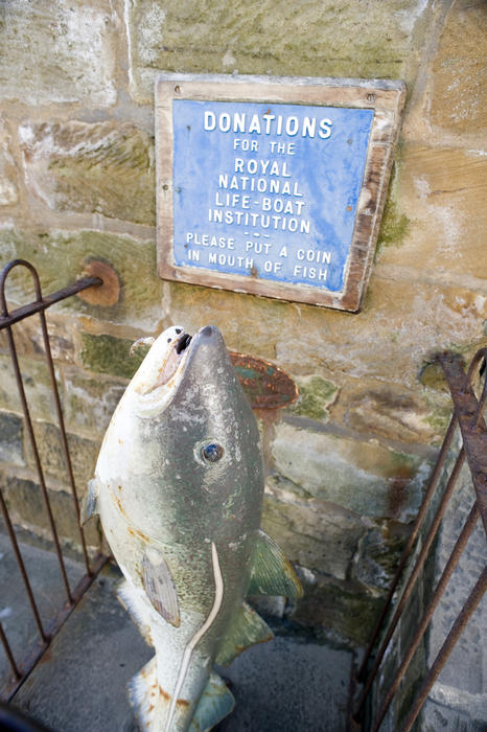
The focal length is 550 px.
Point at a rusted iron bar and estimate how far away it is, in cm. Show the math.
Location: (410, 543)
Edges: (360, 681), (456, 419)
Apparent size = sqrt((456 - 360)**2 + (681 - 419)**2) = 279 px
Physical size ~ 59.3 cm
Distance = focal length * physical size / apparent size = 550 * 59.3 / 279 = 116.9 cm
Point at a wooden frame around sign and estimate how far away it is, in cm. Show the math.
Location: (285, 94)
Edges: (158, 165), (388, 178)
Apparent size = sqrt((388 - 158)**2 + (178 - 165)**2) = 230 px
Physical size ~ 47.0 cm
Distance = focal length * physical size / apparent size = 550 * 47.0 / 230 = 112.4 cm
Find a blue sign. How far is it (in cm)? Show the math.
Location: (269, 189)
Edges: (175, 173), (356, 204)
Apparent size = sqrt((356 - 175)**2 + (204 - 173)**2) = 184 px
Physical size ~ 39.2 cm
Distance = focal length * physical size / apparent size = 550 * 39.2 / 184 = 117.2 cm
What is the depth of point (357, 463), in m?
1.393
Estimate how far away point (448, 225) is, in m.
1.109
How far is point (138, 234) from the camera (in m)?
1.347
